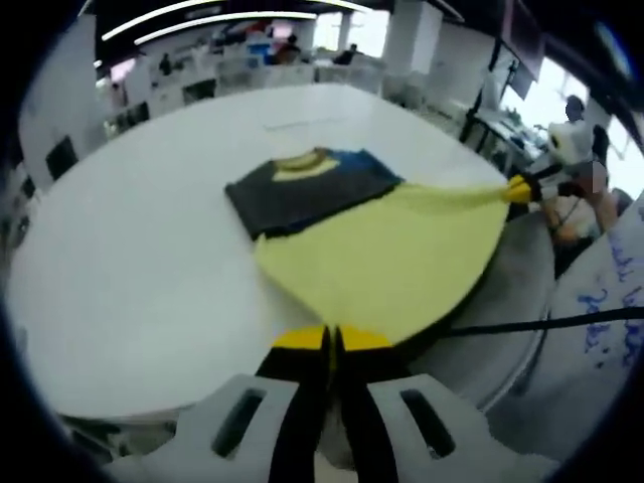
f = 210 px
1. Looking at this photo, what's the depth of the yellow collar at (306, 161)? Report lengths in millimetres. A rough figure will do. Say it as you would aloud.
four hundred forty-five millimetres
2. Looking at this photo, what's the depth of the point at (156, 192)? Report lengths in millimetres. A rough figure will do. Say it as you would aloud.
three hundred forty-eight millimetres
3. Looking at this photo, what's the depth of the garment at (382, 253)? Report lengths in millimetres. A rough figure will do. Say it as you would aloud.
two hundred seventy-one millimetres
